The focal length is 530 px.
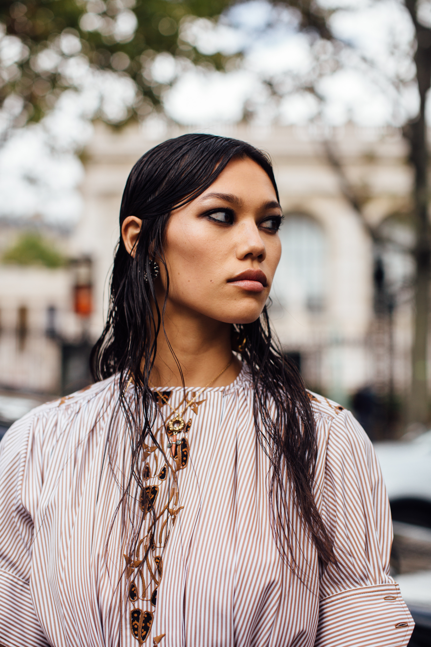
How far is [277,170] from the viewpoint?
1.35 m

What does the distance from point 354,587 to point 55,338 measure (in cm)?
1173

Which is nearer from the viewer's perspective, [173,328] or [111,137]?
[173,328]

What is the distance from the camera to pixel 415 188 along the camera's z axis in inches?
315

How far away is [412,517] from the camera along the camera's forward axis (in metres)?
4.48

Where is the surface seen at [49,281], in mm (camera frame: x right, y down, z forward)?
(-8379, -2124, 26625)

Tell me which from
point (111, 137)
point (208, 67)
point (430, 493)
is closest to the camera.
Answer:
point (430, 493)

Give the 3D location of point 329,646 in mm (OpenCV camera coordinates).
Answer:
(258, 728, 1188)

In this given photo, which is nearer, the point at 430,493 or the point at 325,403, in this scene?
the point at 325,403

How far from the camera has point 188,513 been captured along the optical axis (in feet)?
3.95

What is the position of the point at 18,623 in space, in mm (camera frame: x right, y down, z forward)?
(-483, 737, 1294)

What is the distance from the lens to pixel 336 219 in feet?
75.4

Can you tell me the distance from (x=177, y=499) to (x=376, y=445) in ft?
15.3

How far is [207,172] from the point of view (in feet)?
4.05

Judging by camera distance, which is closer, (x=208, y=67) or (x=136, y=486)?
(x=136, y=486)

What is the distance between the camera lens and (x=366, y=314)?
22.3m

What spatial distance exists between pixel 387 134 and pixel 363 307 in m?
15.0

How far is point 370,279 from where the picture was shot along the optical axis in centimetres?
2238

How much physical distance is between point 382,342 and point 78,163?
293 inches

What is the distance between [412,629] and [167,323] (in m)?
0.93

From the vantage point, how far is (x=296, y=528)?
119 centimetres

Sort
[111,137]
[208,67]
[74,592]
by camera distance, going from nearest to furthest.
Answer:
[74,592] < [208,67] < [111,137]

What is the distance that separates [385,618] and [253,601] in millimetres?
304
